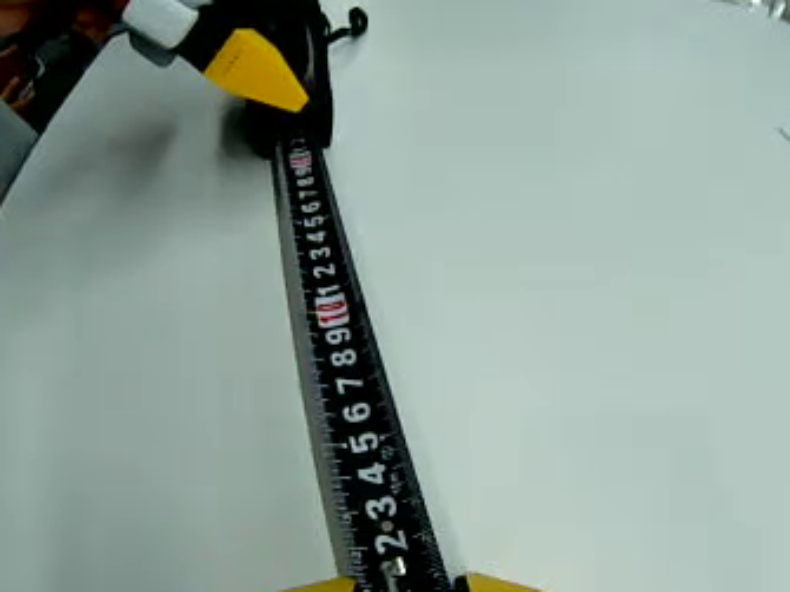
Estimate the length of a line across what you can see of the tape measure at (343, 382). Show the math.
Actual size ≈ 2.5 cm
Edges: (307, 394), (383, 371)
Apparent size = sqrt((383 - 307)^2 + (394 - 371)^2) = 79 px
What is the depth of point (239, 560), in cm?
12.8
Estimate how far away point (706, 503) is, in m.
0.135
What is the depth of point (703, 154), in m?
0.256
